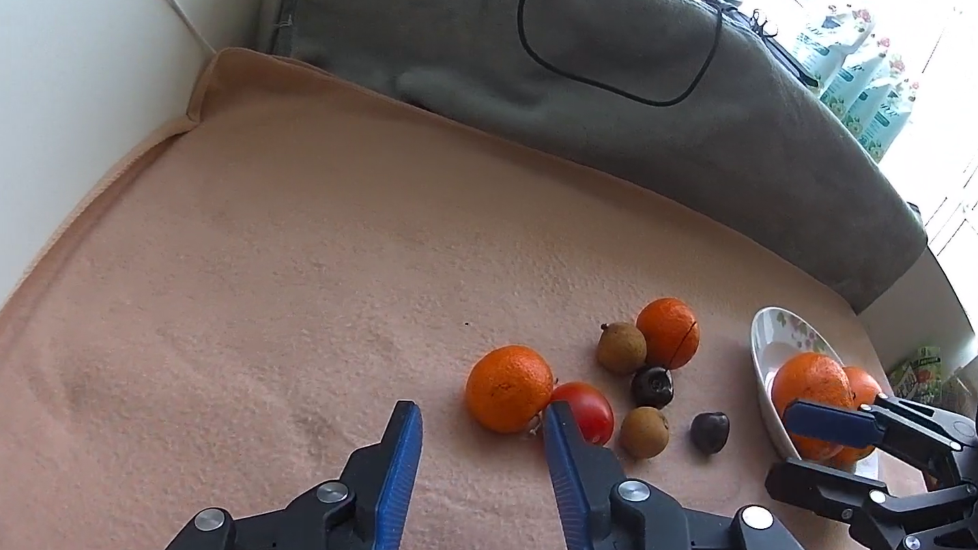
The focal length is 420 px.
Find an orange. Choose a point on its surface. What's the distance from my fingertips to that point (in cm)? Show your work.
Where the fingertips would meet: pixel (483, 411), depth ≈ 13.1 cm
Orange: pixel (508, 385), depth ≈ 15.8 cm
Ahead = object depth - fingertip depth = 15.8 - 13.1 = 2.7 cm
Right of the fingertips ≈ 1.0 cm
Down from the fingertips ≈ -0.3 cm
Total distance = √(ahead² + right² + down²) = √(2.7² + 1.0² + (-0.3)²) = 2.9 cm
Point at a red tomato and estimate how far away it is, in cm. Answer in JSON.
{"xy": [592, 410], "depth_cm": 16.7}
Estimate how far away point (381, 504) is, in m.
0.075
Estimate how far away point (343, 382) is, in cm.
16.0
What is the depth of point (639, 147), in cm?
30.6
